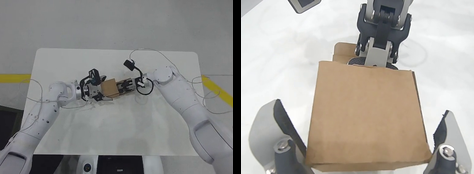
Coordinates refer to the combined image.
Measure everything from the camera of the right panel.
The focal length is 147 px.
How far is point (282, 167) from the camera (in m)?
0.067
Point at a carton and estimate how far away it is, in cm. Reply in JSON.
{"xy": [365, 142], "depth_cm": 9.5}
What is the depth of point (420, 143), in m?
0.099
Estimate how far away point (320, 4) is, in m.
0.293
